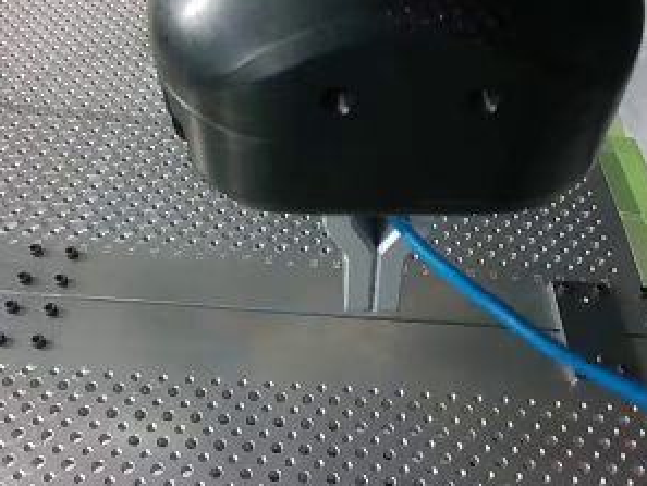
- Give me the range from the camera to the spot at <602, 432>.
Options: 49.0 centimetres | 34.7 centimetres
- 49.0 centimetres
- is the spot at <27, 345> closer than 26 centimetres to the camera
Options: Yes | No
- No
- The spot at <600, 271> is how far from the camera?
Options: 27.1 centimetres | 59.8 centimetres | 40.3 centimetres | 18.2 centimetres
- 59.8 centimetres
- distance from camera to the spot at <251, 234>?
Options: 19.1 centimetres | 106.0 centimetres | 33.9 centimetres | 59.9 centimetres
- 59.9 centimetres
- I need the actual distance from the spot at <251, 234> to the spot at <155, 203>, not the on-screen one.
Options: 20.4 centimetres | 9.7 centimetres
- 9.7 centimetres
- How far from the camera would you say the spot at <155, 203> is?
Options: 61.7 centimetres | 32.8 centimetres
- 61.7 centimetres
